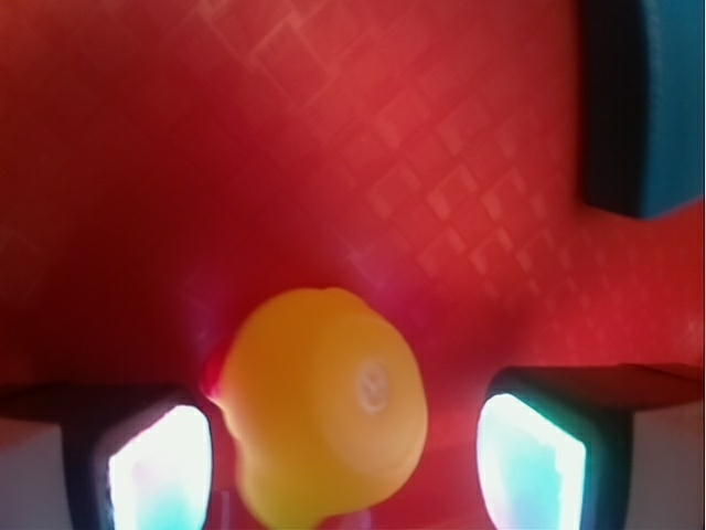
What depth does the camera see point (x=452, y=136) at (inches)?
2.8

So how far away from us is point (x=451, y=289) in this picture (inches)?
3.3

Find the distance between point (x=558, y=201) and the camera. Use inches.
3.3

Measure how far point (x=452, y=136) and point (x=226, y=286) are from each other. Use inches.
2.1

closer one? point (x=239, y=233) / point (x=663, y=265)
point (x=239, y=233)

